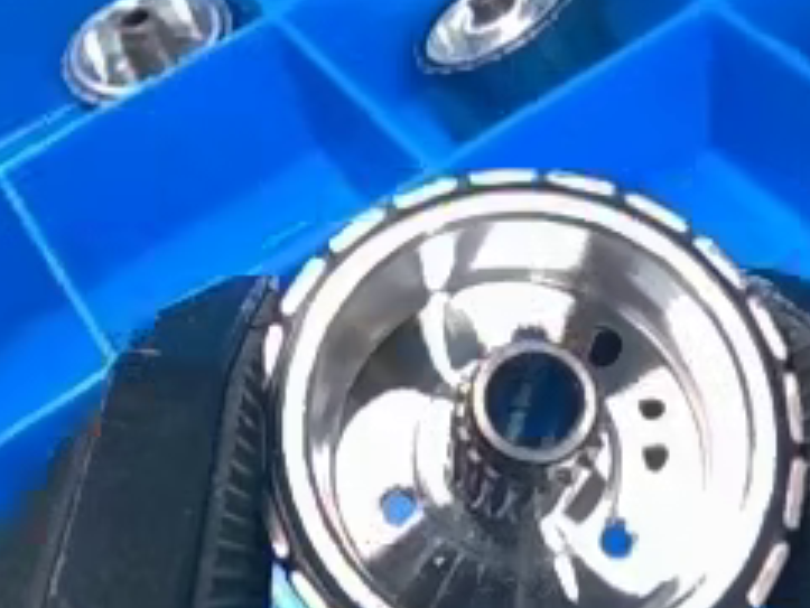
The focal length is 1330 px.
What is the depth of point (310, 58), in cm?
21.7
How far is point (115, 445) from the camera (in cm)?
7.9
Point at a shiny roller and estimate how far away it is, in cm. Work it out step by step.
Position in the image: (525, 448)
Edges: (272, 452), (799, 440)
Apparent size = √((799 - 272)² + (452 - 440)²) = 527 px
Actual size ≈ 3.5 cm
Distance = focal length × actual size / apparent size = 1330 × 3.5 / 527 = 8.8 cm
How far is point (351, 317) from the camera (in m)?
0.096
